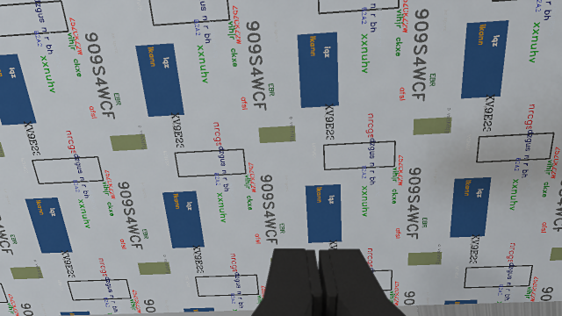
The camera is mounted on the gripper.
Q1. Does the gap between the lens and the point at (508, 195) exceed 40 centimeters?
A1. No

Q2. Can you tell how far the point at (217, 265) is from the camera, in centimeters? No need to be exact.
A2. 19

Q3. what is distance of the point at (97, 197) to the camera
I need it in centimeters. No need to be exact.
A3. 18

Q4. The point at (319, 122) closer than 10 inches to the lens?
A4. Yes

